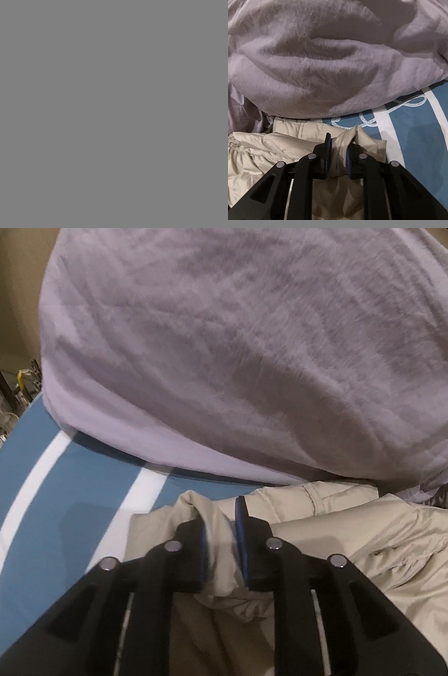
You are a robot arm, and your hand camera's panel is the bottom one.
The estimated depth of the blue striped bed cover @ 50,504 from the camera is 16.5 cm.
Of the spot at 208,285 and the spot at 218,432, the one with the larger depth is the spot at 218,432.
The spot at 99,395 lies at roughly 17.3 cm from the camera.
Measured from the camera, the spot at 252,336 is 10.9 cm away.
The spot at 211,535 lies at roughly 9.4 cm from the camera.
